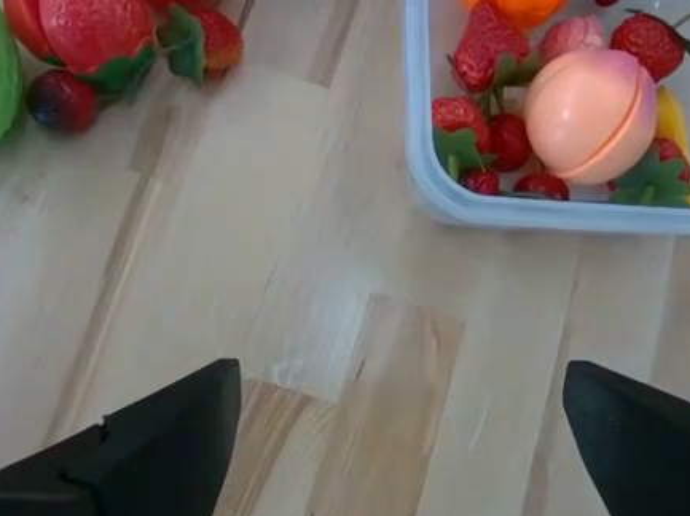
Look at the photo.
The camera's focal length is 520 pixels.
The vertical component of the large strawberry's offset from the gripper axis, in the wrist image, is 8 cm up.
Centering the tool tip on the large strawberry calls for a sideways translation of 10 cm left.
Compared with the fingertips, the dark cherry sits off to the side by 12 cm left.
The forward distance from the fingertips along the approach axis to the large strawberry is 10 cm.
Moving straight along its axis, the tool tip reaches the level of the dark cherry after 10 cm.
